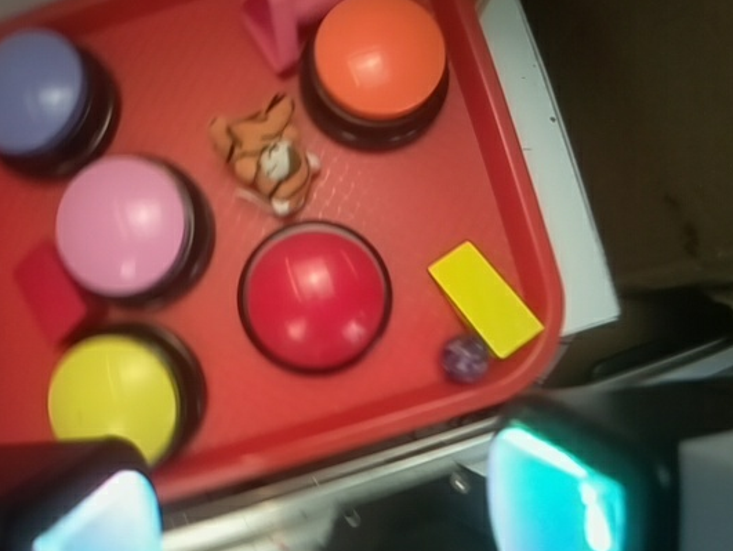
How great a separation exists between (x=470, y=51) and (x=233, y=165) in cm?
15.5

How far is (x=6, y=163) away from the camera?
252mm

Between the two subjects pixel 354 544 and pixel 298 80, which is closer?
pixel 354 544

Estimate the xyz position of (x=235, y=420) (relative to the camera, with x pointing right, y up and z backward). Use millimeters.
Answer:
(-77, -85, -259)

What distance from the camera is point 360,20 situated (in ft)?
0.816

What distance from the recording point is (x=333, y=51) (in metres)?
0.247

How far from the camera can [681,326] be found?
32.5 centimetres

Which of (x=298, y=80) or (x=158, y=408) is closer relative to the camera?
(x=158, y=408)

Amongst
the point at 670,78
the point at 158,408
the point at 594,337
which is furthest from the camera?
the point at 594,337

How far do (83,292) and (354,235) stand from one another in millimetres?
158

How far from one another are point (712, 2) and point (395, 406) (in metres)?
0.273

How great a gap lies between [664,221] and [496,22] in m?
0.170

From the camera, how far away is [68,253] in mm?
230

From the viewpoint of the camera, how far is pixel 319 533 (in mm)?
245

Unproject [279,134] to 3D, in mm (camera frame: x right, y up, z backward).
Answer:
(-48, 78, -253)

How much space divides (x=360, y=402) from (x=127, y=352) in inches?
5.25

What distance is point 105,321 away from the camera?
0.252 m

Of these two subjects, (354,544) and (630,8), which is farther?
(630,8)

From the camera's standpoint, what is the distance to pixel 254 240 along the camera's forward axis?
0.267 m

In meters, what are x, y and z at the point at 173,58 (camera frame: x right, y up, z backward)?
(-0.118, 0.135, -0.273)

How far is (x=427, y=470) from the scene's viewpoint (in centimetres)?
24.9

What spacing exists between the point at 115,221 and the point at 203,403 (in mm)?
113

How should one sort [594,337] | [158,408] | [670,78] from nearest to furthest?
1. [158,408]
2. [670,78]
3. [594,337]
